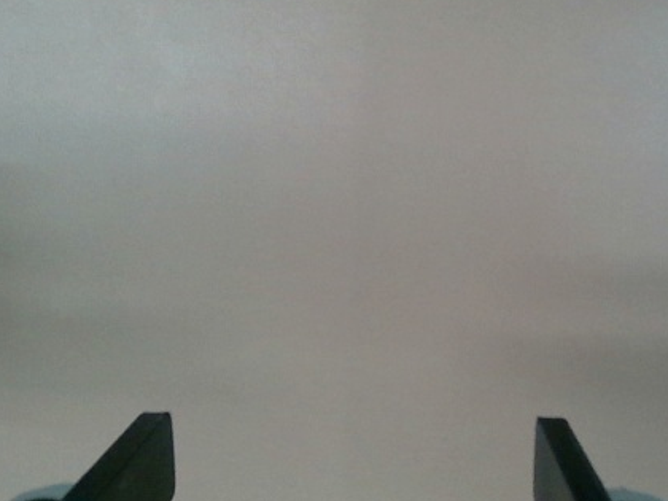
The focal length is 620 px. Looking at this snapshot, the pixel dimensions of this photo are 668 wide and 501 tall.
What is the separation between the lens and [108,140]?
22.32 inches

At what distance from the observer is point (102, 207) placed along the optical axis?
0.58m

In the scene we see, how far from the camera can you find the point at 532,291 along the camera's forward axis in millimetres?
533

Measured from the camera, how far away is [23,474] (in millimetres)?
637

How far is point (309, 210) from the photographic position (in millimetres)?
550

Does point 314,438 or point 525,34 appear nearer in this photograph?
point 525,34

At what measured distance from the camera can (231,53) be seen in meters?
0.54

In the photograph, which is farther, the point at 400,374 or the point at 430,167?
the point at 400,374

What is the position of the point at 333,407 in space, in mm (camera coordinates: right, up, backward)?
(1, -144, -579)

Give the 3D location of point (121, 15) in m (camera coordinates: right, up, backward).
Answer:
(-0.185, 0.206, -0.545)

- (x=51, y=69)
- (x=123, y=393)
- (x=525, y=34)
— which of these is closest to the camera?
(x=525, y=34)

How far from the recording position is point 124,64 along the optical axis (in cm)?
55.3

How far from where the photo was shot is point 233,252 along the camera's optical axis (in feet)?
1.86

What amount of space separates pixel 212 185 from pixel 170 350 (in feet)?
0.52

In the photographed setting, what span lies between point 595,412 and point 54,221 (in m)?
0.52

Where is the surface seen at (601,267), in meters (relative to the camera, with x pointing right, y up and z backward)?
(0.235, -0.016, -0.520)

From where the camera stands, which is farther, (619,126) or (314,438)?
(314,438)

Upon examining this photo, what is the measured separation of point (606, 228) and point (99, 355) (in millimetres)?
476

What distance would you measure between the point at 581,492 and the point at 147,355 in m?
0.53

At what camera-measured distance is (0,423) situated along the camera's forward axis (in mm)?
632

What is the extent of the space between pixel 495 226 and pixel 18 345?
456 millimetres

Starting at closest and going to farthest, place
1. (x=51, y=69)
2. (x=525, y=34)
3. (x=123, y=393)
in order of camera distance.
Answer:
(x=525, y=34), (x=51, y=69), (x=123, y=393)

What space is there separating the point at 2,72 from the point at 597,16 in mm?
524
